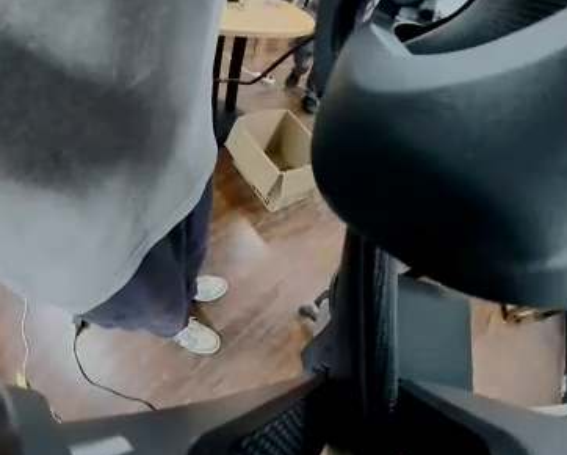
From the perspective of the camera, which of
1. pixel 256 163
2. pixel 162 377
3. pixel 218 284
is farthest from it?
pixel 256 163

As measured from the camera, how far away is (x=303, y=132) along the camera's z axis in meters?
1.28

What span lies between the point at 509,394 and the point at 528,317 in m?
0.80

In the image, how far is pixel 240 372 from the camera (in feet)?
2.68

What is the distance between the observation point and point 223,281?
99.7 cm

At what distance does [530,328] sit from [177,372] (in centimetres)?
244.3

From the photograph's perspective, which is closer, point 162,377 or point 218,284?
point 162,377

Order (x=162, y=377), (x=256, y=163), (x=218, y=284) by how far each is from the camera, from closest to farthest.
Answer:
1. (x=162, y=377)
2. (x=218, y=284)
3. (x=256, y=163)

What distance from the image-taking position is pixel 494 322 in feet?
3.59

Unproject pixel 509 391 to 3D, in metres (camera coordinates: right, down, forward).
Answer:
(1.400, 1.066, 0.821)

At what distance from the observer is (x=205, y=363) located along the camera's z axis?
82.0 cm

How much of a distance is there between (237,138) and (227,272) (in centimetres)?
63.1

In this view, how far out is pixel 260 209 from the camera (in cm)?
123.4

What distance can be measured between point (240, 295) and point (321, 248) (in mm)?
451

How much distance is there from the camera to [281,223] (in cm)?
121.2

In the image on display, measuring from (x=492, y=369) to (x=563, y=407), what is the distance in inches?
19.80

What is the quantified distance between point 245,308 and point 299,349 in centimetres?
27.8

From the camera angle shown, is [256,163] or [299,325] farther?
[256,163]

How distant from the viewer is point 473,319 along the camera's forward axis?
1085mm

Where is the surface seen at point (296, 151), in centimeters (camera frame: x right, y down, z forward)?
(6.3, -43.1, 136.2)

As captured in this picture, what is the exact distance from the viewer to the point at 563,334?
1140 mm

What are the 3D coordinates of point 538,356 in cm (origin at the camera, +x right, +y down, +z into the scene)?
(198.4, 102.2, 97.7)
